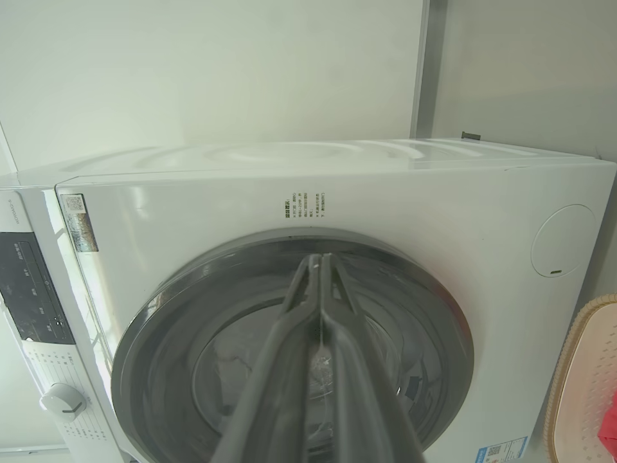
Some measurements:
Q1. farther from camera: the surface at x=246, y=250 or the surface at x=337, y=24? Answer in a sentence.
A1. Between the surface at x=337, y=24 and the surface at x=246, y=250, the one that lies farther from the camera is the surface at x=337, y=24.

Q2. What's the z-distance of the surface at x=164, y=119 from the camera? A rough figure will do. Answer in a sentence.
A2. The surface at x=164, y=119 appears at a camera distance of 34 inches.

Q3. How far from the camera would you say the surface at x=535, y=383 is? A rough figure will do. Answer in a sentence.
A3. The depth at the surface at x=535, y=383 is 20 inches.

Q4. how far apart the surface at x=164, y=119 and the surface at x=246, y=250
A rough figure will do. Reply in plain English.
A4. Straight-line distance, the surface at x=164, y=119 to the surface at x=246, y=250: 26 inches.

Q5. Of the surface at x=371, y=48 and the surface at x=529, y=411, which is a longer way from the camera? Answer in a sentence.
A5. Out of the surface at x=371, y=48 and the surface at x=529, y=411, the one further from the camera is the surface at x=371, y=48.

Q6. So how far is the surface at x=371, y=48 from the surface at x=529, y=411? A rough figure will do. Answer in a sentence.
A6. A straight line from the surface at x=371, y=48 to the surface at x=529, y=411 would be 36 inches long.

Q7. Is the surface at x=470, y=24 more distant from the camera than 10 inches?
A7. Yes.

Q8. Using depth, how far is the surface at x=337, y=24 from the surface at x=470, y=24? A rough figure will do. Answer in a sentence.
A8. Taking depth into account, the surface at x=337, y=24 and the surface at x=470, y=24 are 13 inches apart.

